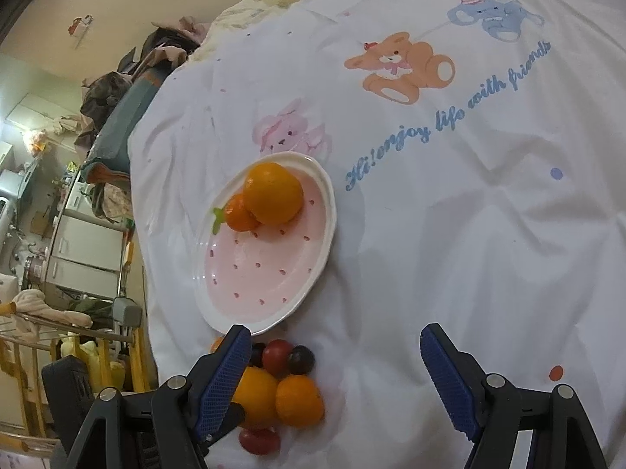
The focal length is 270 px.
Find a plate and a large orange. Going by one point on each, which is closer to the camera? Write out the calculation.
Plate: pixel (253, 277), depth ≈ 27.1 cm
Large orange: pixel (272, 192), depth ≈ 22.7 cm
Compare the depths: 22.7 < 27.1
Closer to the camera: large orange
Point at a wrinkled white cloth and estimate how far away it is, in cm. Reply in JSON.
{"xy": [525, 223], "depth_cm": 14.9}
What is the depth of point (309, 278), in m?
0.208
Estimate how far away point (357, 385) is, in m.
0.182
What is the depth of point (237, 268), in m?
0.290
